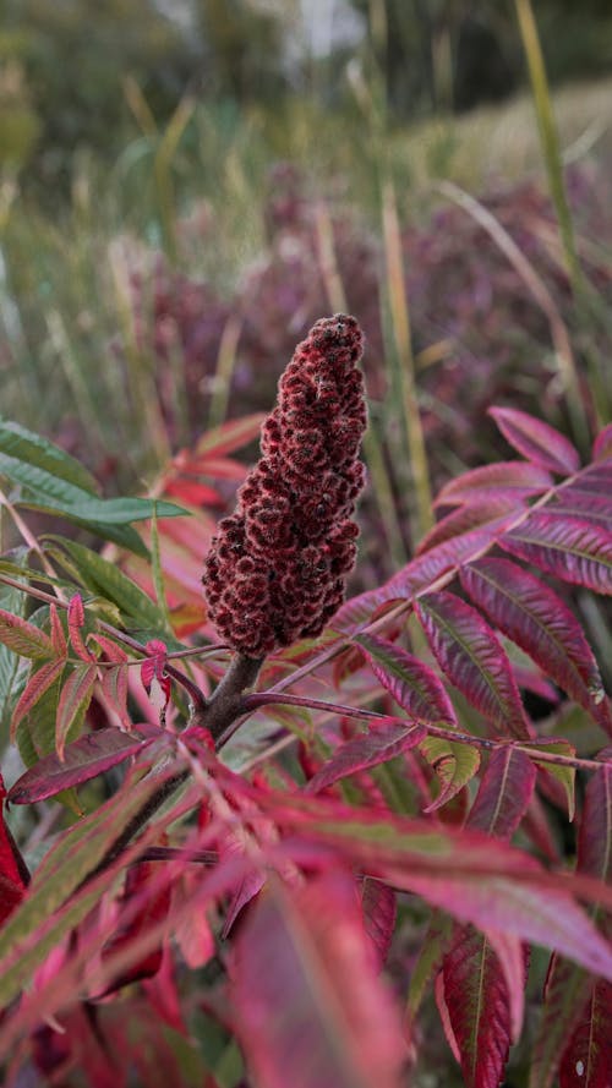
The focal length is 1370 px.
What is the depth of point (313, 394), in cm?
57.9
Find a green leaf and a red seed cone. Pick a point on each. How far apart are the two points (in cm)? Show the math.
Green leaf: pixel (108, 583), depth ~ 64.7 cm
Red seed cone: pixel (295, 502), depth ~ 59.2 cm
Offset across the image ~ 9.6 cm
Depth offset = 64.7 - 59.2 = 5.5 cm
Distance = sqrt(offset across the image**2 + depth offset**2) = sqrt(9.6**2 + 5.5**2) = 11.1 cm
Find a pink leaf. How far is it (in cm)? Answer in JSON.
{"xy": [473, 660], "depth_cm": 61.2}
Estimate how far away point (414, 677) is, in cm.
58.9
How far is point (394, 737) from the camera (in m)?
0.555
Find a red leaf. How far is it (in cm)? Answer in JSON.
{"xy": [80, 763], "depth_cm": 54.6}
